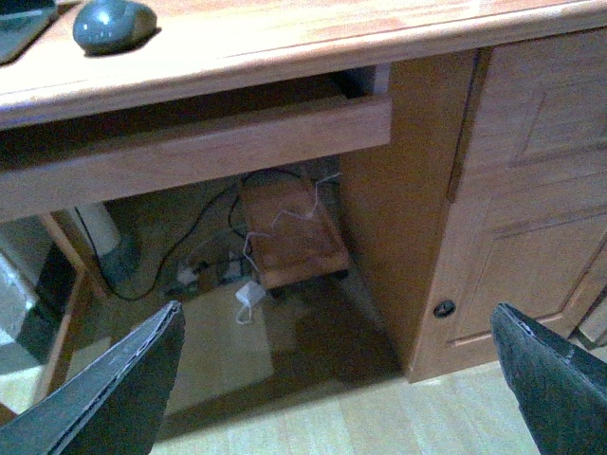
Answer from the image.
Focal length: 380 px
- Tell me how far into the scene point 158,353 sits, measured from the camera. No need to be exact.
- 8 cm
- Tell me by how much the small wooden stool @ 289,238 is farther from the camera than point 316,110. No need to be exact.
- 74 cm
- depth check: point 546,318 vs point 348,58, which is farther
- Point 546,318
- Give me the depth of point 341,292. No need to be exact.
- 104 cm
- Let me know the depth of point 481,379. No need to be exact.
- 84 cm
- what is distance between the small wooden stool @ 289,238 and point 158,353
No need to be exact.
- 101 cm
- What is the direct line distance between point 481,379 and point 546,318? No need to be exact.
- 20 cm
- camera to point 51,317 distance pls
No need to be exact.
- 99 cm
